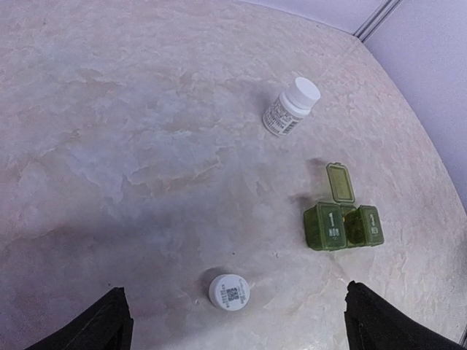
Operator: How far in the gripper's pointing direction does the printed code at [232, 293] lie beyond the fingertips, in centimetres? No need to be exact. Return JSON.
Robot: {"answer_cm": 5}
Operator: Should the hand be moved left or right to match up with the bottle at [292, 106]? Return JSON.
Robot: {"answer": "right"}
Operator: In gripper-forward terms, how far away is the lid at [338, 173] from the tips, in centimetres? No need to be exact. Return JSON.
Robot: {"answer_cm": 15}
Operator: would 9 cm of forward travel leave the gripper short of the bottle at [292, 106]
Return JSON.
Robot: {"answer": true}
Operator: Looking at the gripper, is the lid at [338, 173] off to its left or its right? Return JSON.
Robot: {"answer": "right"}
